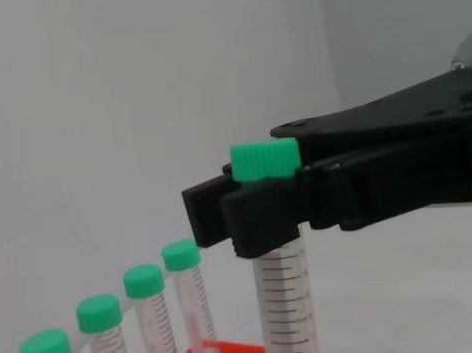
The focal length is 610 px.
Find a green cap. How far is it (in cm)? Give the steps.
Location: (99, 315)
Endpoints: (78, 319), (120, 308)
Apparent span = sqrt((120 - 78)^2 + (319 - 308)^2) = 43 px
Physical span ≈ 2.1 cm
Depth = focal length * physical span / apparent span = 610 * 2.1 / 43 = 29.8 cm
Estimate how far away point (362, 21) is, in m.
1.037
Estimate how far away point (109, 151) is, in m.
0.608
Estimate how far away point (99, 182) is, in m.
0.592
